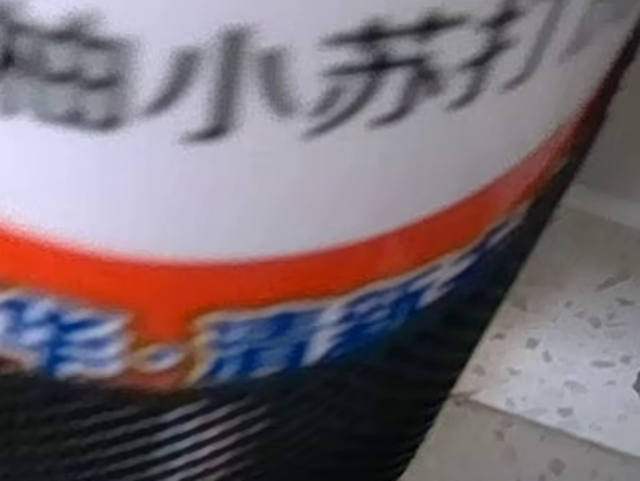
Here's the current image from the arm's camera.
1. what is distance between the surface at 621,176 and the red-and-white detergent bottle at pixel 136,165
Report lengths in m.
0.141 metres
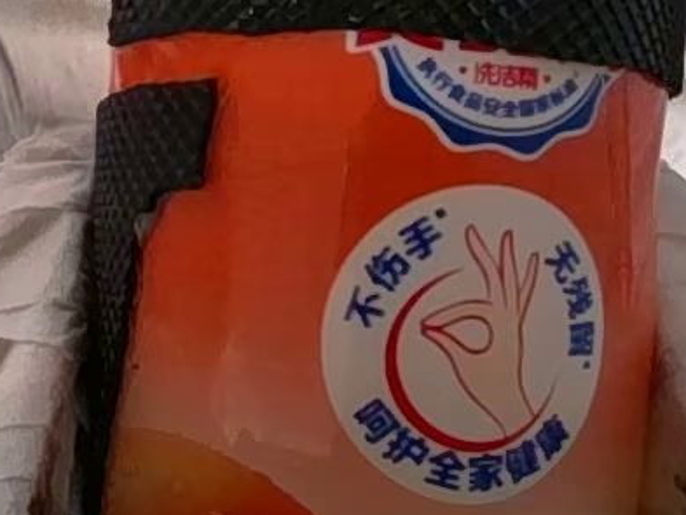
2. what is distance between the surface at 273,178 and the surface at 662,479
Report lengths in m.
0.046 metres
